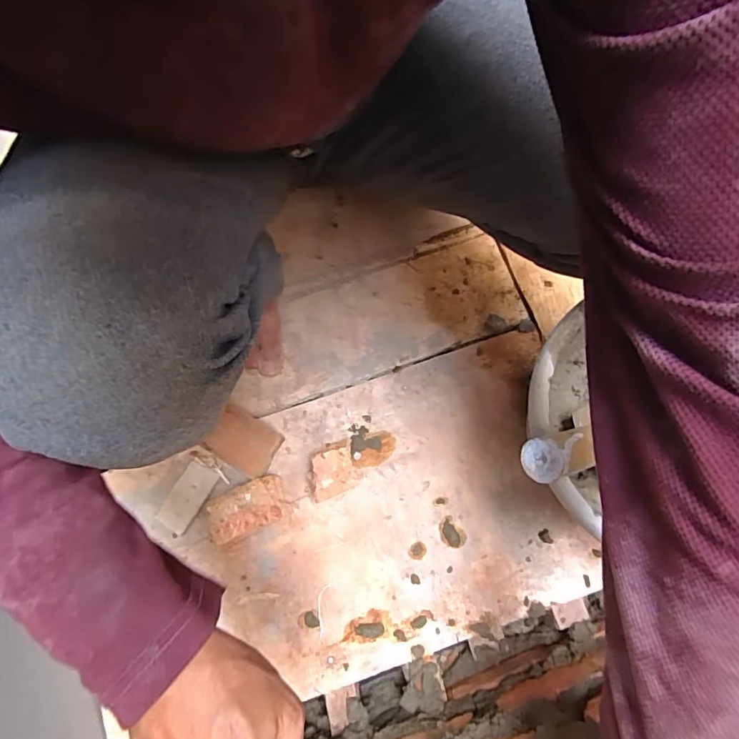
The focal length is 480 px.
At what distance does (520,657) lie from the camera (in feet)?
1.69

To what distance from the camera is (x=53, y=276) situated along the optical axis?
19.3cm

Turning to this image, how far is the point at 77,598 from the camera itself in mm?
229

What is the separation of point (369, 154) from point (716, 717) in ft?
1.34

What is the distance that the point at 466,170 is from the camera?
33.8cm

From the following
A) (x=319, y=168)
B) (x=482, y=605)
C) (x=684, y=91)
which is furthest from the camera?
(x=482, y=605)

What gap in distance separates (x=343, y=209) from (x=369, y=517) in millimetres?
388

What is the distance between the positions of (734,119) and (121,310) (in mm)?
216

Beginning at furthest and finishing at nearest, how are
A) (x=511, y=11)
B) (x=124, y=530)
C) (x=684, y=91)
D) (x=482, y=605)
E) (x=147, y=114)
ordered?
(x=482, y=605) > (x=511, y=11) > (x=124, y=530) > (x=147, y=114) > (x=684, y=91)

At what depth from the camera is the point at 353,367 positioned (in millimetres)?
583

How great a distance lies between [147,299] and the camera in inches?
7.89

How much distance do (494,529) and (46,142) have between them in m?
0.51

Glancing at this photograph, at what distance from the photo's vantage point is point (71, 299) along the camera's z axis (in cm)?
18.9

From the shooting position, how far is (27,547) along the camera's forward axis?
0.23 m

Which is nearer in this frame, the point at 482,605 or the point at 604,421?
the point at 604,421

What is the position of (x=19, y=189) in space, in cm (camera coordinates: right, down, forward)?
(-16.9, -8.7, 23.0)

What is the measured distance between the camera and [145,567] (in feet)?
0.83

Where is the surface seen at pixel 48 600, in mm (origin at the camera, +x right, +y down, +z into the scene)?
(-153, 111, 228)

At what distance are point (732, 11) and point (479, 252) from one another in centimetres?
50.8

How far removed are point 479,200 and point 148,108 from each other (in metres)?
0.22

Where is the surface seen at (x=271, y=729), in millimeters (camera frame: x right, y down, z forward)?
(-47, 172, 228)

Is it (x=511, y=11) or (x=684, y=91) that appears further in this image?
(x=511, y=11)
